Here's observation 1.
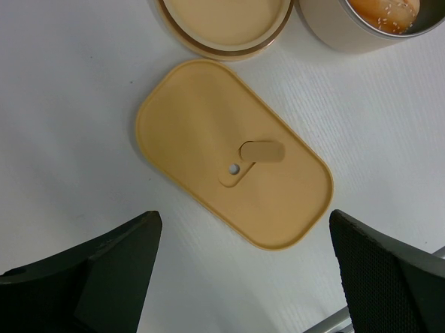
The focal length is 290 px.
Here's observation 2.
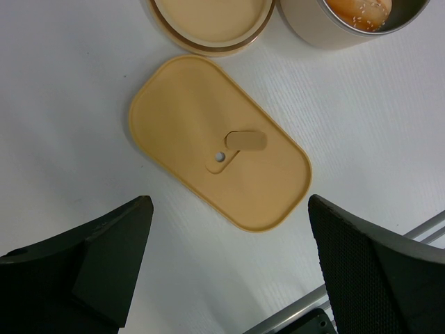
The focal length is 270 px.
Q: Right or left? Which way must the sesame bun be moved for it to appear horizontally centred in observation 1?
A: left
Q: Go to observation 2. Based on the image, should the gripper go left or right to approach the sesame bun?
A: right
